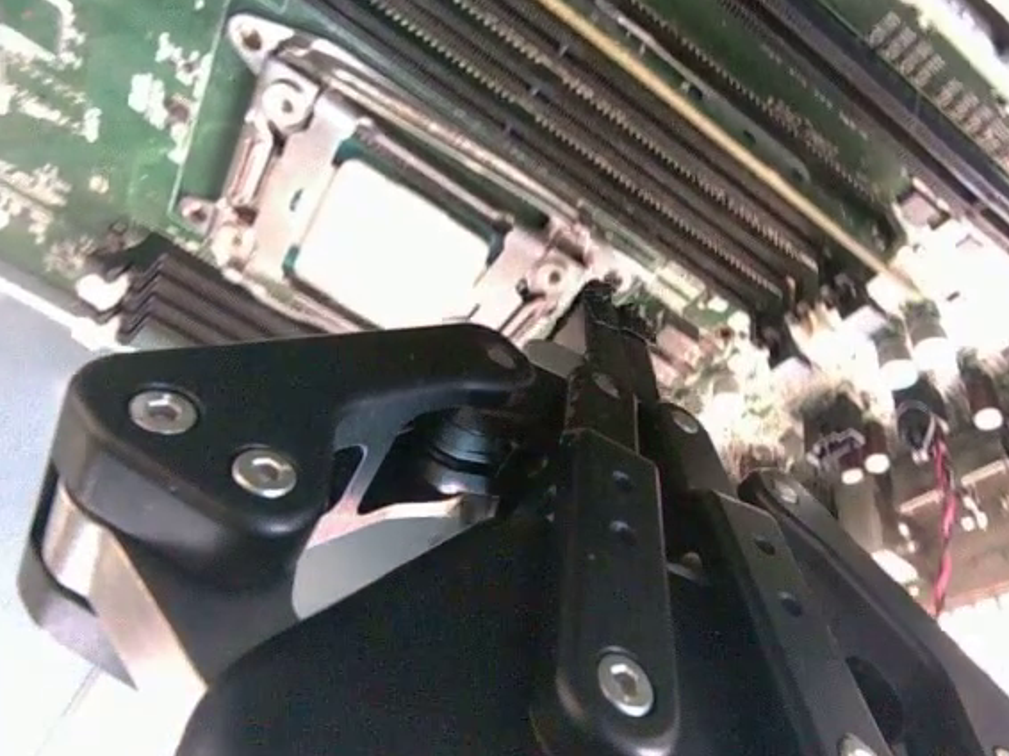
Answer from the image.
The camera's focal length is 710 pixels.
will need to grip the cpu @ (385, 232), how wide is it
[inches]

about 1.7 in

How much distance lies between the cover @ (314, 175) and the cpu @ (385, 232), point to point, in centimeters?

about 2.0 cm

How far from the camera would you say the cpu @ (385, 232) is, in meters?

about 0.166 m

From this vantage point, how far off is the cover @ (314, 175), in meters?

about 0.160 m

